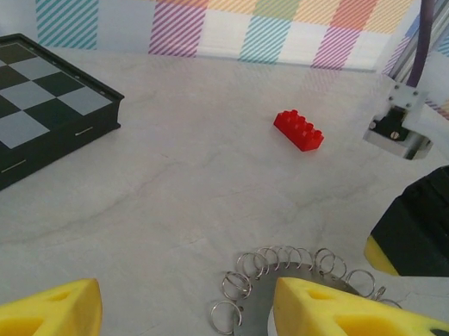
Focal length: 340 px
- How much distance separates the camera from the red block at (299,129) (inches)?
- 17.8 in or so.
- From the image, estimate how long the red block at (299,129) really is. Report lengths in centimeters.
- Around 7.0 cm, longest side.
